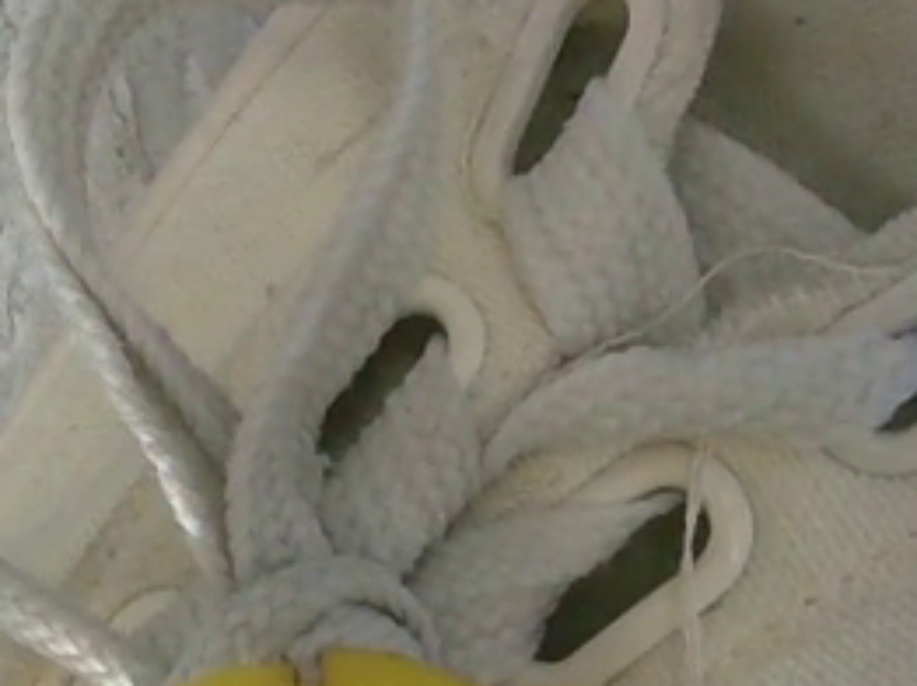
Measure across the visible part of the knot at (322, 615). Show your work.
Physical span: about 1.8 cm
Edges: (170, 636), (419, 602)
Span in the image = sqrt((419 - 170)^2 + (636 - 602)^2) = 251 px
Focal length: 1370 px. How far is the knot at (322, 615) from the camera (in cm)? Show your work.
Distance from the camera = focal length * physical span / span in the image = 1370 * 1.8 / 251 = 9.8 cm
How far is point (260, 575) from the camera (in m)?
0.096
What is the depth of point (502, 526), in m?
0.103
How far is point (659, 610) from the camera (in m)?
0.100
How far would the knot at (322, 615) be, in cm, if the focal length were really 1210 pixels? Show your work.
Distance from the camera = focal length * physical span / span in the image = 1210 * 1.8 / 251 = 8.7 cm
